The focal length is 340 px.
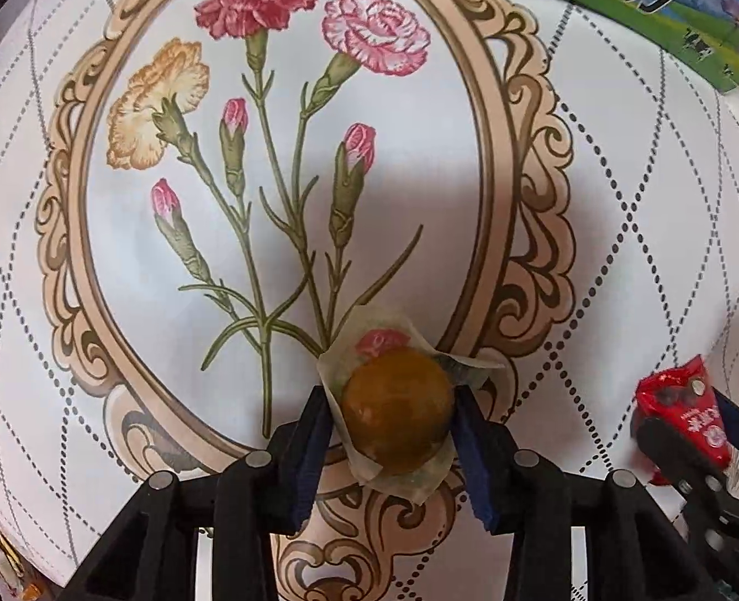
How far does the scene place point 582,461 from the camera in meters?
0.111

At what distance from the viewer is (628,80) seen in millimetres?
86

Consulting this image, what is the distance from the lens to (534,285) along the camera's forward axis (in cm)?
10.2

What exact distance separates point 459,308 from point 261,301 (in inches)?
2.40

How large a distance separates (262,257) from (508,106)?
0.092m

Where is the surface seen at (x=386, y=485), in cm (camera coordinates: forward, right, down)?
(10.3, 0.5, 6.3)

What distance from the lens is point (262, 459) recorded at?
74mm

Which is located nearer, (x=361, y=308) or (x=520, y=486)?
(x=520, y=486)

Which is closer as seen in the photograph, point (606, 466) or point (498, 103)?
point (498, 103)

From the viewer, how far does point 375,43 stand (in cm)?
8.7

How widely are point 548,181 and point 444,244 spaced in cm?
4.3

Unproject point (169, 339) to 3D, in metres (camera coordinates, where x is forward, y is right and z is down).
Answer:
(0.099, -0.067, 0.013)

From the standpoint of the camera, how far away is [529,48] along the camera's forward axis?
8.8 centimetres

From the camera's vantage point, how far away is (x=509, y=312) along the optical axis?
0.340 feet

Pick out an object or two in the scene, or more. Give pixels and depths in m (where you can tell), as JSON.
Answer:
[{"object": "clear crinkled wrapper", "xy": [398, 408]}, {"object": "gold-framed carnation panel", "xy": [405, 169], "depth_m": 0.092}]

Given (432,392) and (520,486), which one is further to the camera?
(432,392)

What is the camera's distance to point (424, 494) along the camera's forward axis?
4.13 inches

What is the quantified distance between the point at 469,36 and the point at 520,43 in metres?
0.020
